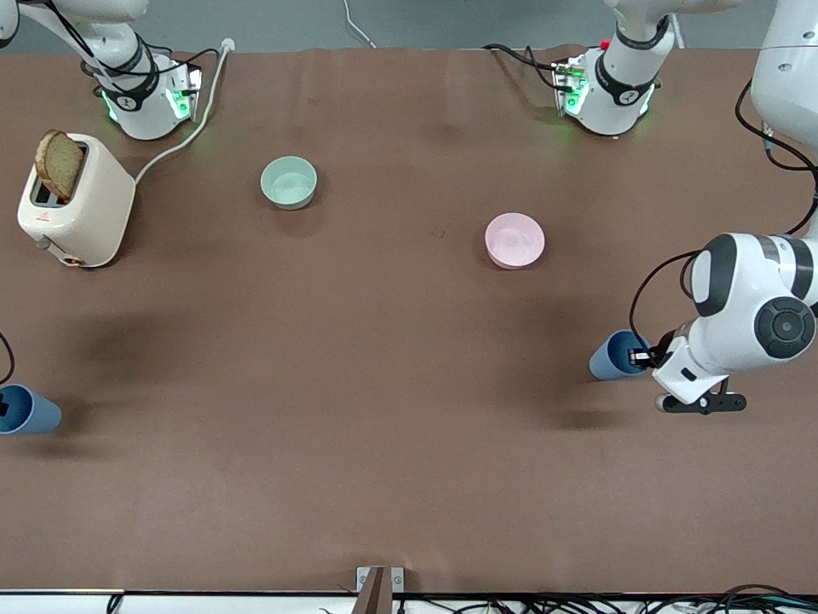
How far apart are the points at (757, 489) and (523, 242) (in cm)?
61.9
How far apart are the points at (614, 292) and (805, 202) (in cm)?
48.6
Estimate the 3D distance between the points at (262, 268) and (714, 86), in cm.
113.4
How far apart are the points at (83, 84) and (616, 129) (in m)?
1.258
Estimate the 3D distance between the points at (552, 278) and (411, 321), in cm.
31.1
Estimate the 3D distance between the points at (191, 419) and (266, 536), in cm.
26.2
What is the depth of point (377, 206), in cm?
123.2
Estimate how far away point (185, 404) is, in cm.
108.4
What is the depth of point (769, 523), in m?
0.982
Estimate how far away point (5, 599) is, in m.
0.973
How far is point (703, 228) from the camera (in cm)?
119.4
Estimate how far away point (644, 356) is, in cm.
89.7
